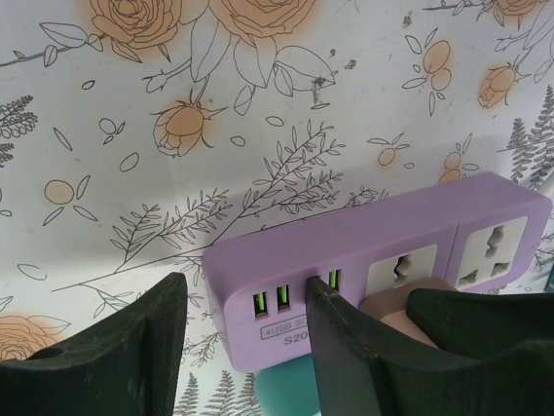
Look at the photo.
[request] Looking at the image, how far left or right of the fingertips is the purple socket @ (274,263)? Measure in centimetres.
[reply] 1.1 cm to the right, roughly.
